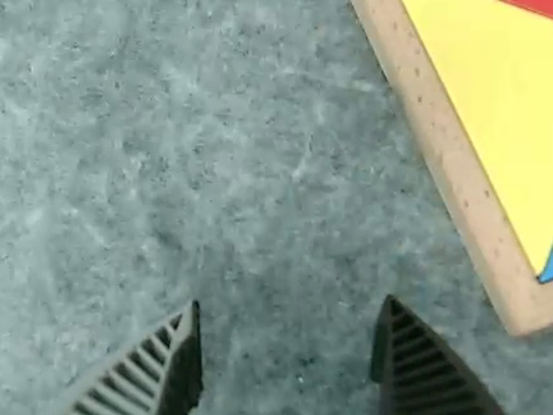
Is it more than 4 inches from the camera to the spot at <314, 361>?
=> Yes.
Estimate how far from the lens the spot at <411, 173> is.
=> 6 inches.
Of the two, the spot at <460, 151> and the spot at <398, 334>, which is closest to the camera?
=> The spot at <398, 334>.
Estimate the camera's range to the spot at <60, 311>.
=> 6 inches.
